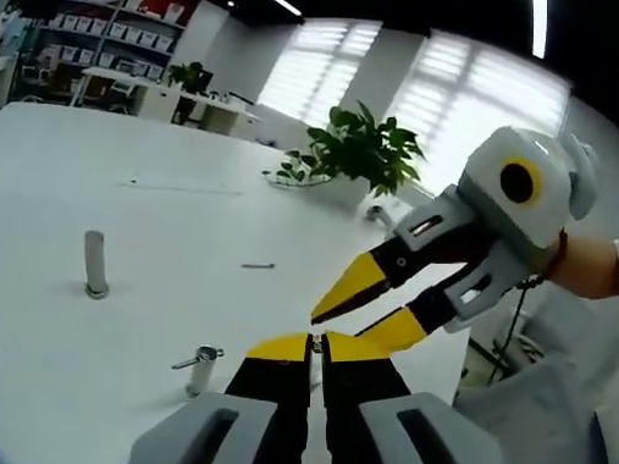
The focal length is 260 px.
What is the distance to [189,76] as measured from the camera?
2546 millimetres

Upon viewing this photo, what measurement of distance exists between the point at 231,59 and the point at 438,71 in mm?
4149

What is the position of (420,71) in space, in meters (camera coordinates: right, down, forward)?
(1.193, -1.710, 2.193)

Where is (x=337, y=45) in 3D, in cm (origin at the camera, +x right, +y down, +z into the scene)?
(38.4, -258.2, 290.0)

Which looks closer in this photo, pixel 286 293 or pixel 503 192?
pixel 503 192

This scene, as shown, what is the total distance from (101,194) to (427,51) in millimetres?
3087

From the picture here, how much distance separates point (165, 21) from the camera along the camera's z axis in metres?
2.926

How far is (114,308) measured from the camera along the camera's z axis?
0.184 meters

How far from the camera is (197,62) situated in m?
3.039

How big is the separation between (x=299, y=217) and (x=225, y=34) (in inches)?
211.43

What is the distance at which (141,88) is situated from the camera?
2.264 meters

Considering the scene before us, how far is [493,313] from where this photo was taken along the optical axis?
1813 millimetres

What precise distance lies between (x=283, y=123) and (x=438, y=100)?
2.118m

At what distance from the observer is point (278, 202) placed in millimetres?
637

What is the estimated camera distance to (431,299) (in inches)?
4.77

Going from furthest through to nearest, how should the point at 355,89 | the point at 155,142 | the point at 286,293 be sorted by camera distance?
the point at 355,89 > the point at 155,142 > the point at 286,293

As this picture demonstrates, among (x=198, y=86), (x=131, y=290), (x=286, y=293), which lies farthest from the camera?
(x=198, y=86)

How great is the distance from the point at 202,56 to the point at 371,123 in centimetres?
490.4

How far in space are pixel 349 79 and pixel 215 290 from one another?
3252mm

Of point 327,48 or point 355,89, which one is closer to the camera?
point 355,89

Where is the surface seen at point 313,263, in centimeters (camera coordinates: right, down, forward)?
(0.6, 5.4, 44.5)

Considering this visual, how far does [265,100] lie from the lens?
373.7cm

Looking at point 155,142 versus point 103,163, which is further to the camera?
point 155,142
